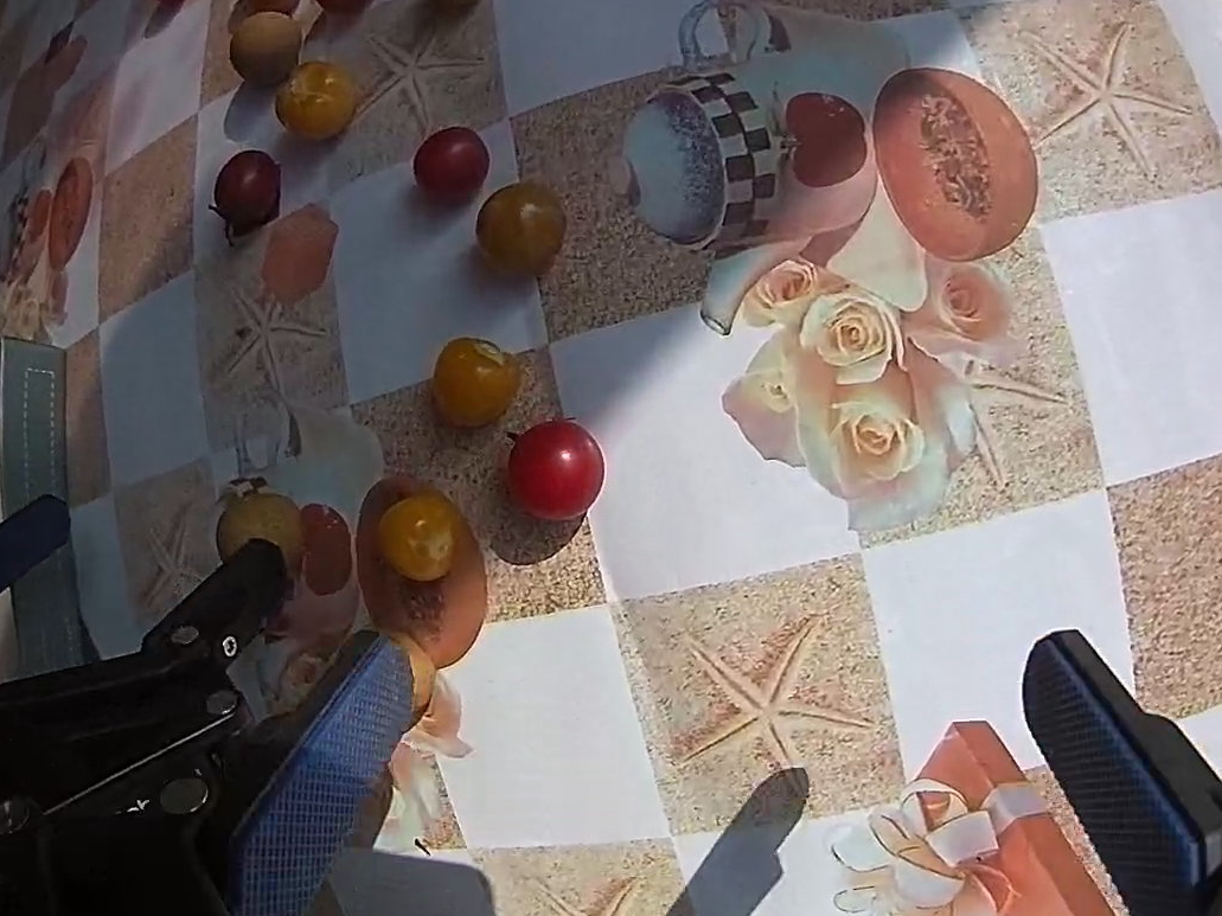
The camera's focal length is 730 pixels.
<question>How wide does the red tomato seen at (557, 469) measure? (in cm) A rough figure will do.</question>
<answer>roughly 2 cm</answer>
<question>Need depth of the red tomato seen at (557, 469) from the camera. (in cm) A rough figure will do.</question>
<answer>roughly 16 cm</answer>
